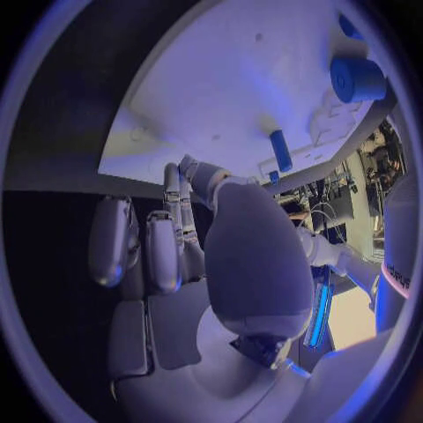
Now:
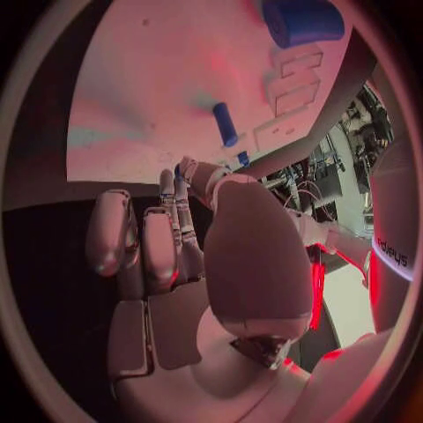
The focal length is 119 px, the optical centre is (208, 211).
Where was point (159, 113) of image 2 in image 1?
[226, 126]
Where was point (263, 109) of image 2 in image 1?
[303, 137]
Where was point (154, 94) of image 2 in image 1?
[231, 108]
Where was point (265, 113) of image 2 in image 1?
[304, 140]
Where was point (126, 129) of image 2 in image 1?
[189, 133]
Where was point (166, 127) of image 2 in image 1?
[226, 141]
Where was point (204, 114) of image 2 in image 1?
[261, 136]
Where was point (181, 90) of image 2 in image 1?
[254, 111]
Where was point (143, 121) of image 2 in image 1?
[209, 130]
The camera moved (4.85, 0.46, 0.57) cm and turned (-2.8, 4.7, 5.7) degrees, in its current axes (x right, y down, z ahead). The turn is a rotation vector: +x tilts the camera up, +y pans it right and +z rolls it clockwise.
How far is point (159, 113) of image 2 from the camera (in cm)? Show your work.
Same point in image 1: (226, 126)
Lens distortion: too large to triangulate
Estimated depth ≈ 9.2 cm
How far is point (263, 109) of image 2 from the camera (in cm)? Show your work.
Same point in image 1: (303, 137)
Lens distortion: too large to triangulate
Estimated depth ≈ 13.8 cm
